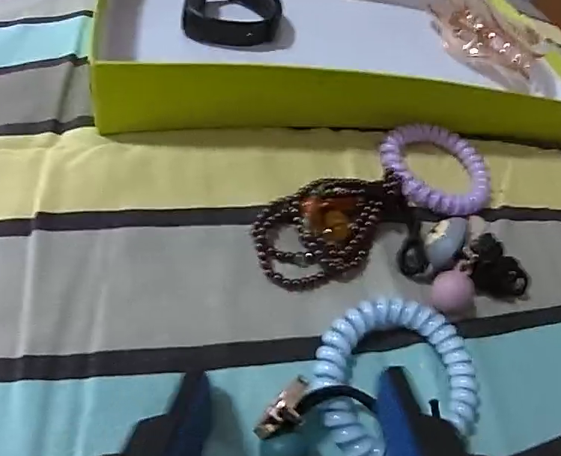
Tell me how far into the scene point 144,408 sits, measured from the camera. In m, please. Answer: 0.117 meters
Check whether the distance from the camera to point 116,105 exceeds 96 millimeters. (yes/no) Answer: yes
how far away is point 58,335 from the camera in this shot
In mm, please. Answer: 124 millimeters
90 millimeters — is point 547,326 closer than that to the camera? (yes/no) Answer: no
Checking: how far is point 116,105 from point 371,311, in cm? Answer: 11.8 centimeters
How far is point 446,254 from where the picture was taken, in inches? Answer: 6.0 inches
